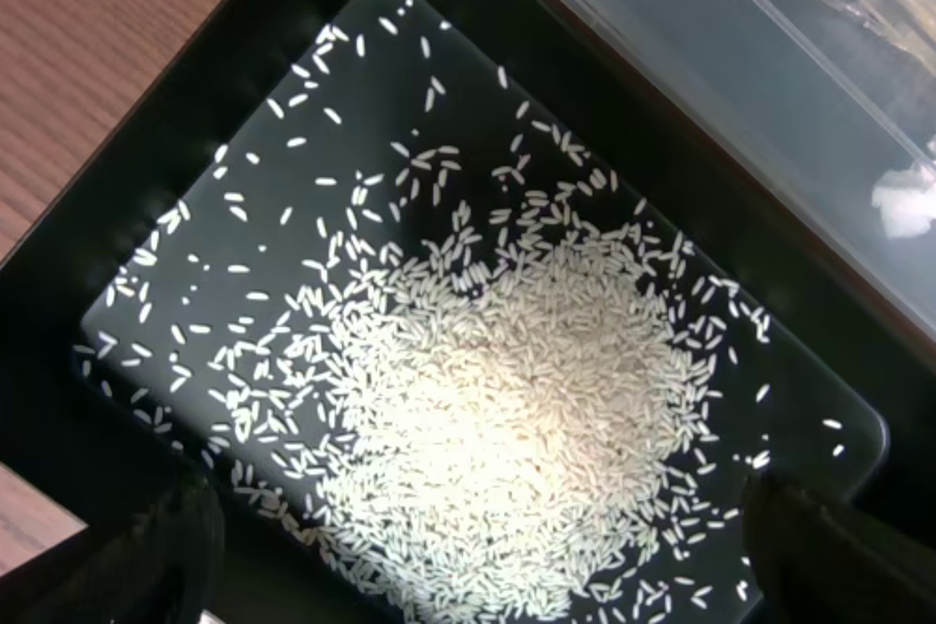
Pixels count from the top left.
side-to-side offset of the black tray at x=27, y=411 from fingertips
0.14 m left
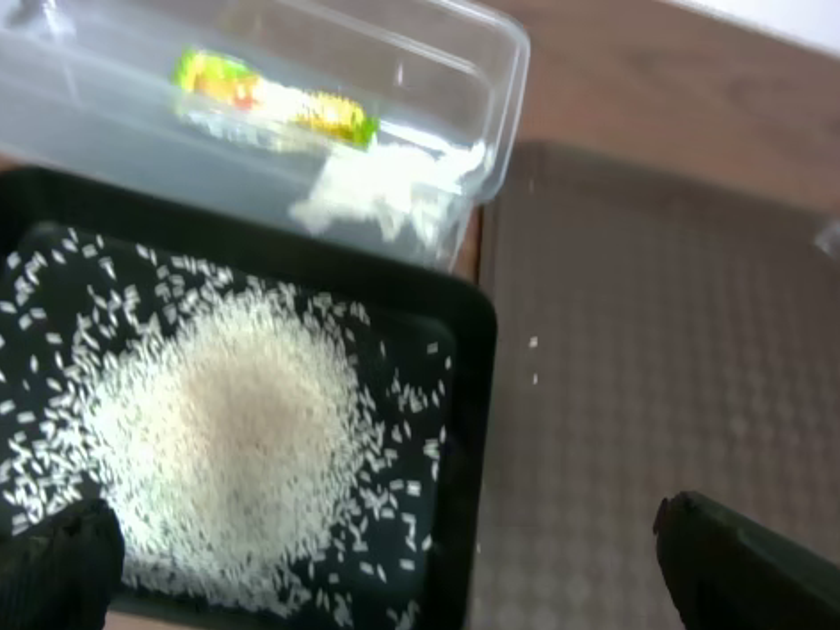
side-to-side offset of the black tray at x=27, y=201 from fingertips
0.19 m left
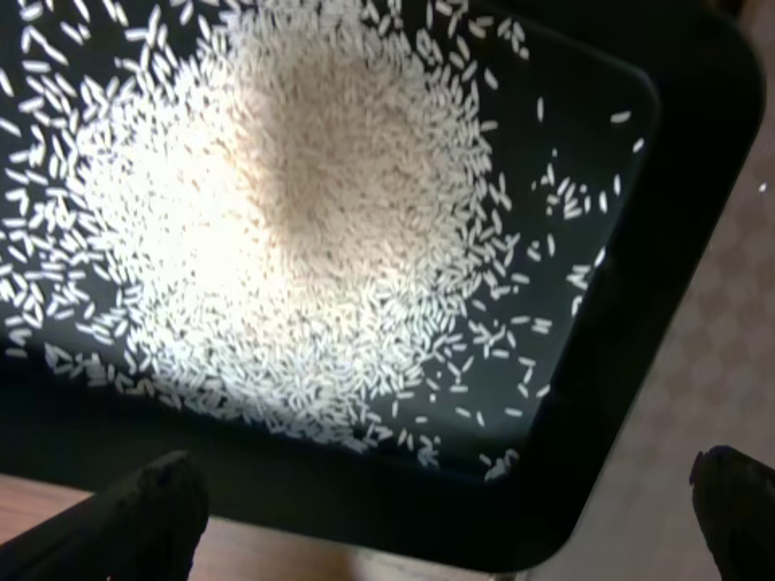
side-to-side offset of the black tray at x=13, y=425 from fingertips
0.13 m left
